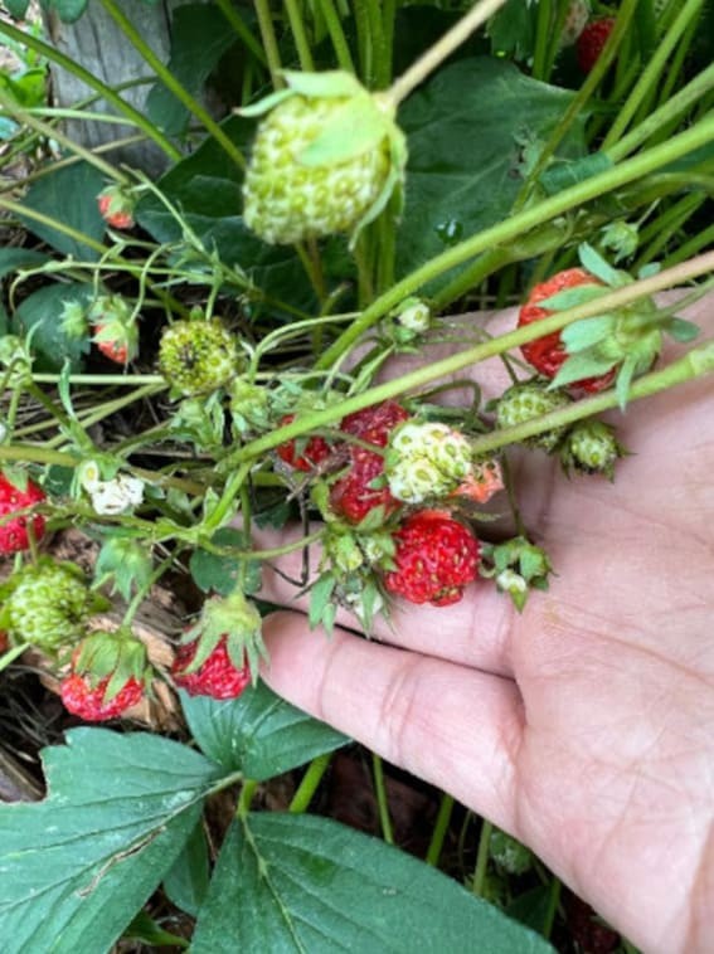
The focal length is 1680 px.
**Not the length, the width: how wide is the unripe green strawberry at [320, 159]?**
Maybe 2.5 cm.

**The ripe red strawberry at [553, 344]: how wide?**
That'd be about 2.1 cm.

**What does the strawberry calyx at [228, 632] measure across?**
About 2.0 cm, judging by the image.

